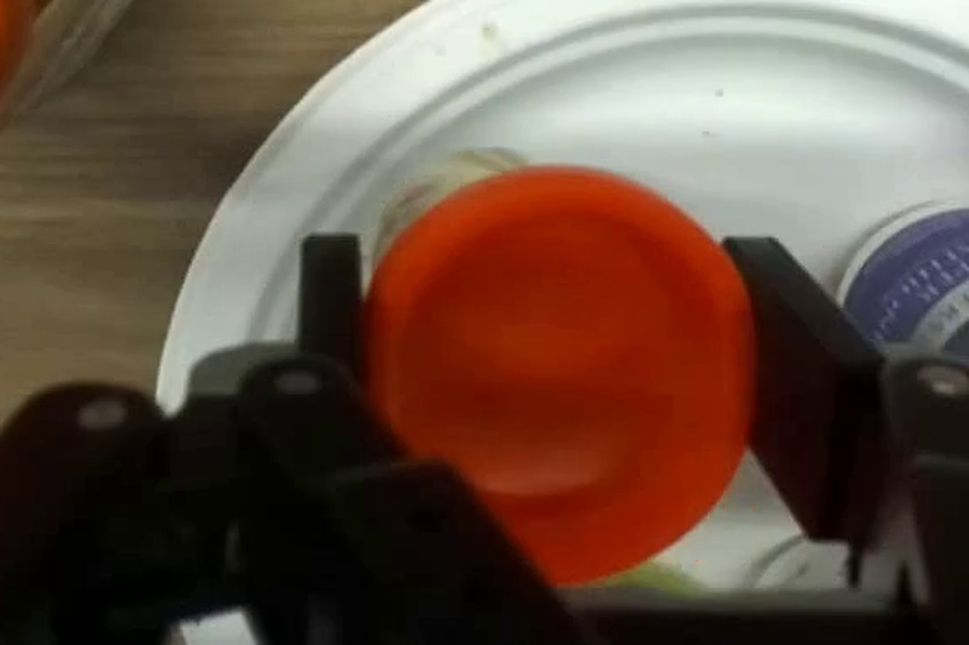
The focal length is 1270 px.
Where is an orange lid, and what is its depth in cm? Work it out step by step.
Pixel: (558, 293)
Edges: (423, 214), (721, 493)
Size in pixels = √((721 - 423)² + (493 - 214)²) = 408 px
Real size ≈ 5.1 cm
Depth = focal length × real size / size in pixels = 1270 × 5.1 / 408 = 15.9 cm
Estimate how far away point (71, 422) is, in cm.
11.4
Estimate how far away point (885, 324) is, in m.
0.229
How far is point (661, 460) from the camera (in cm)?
15.8
